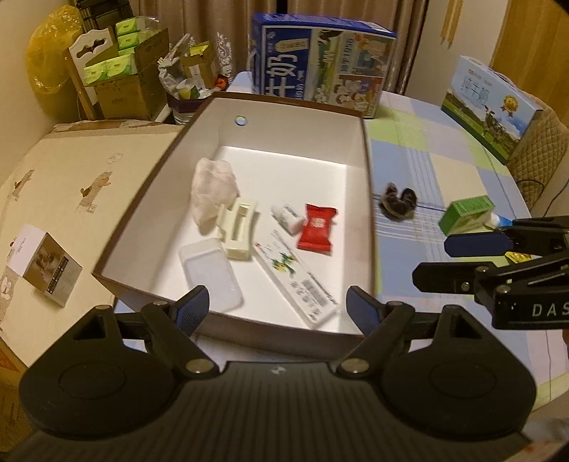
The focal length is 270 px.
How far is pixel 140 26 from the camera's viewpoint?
890 millimetres

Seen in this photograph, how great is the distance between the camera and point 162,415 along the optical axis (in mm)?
41

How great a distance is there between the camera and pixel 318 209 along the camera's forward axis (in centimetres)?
35.4

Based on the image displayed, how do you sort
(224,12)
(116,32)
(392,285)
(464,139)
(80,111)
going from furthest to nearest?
(224,12) > (80,111) > (116,32) > (464,139) > (392,285)

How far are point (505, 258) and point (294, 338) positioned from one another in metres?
0.420

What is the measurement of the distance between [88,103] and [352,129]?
1260 millimetres

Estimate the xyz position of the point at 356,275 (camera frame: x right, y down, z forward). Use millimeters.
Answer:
(78, 52, 254)

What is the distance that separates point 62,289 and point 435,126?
104.9cm

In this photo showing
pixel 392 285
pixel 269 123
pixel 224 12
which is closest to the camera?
pixel 392 285

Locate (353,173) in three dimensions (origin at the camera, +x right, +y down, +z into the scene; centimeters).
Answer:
(10.7, -7.3, 36.7)

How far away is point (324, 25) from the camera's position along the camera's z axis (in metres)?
0.350

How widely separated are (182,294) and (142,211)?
110 millimetres

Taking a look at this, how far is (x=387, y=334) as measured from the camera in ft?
0.236

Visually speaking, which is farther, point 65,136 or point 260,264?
point 65,136

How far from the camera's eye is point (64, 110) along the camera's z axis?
994 millimetres

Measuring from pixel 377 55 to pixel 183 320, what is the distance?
53.2cm

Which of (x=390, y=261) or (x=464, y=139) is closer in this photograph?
(x=390, y=261)

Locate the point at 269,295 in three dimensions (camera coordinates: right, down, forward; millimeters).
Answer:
(-11, 83, 299)

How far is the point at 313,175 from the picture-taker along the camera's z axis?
1.391ft

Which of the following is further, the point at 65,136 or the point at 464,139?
the point at 65,136

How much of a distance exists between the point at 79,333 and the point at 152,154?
36.47 inches

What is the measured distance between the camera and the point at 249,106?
0.385 meters

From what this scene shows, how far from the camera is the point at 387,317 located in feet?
0.276
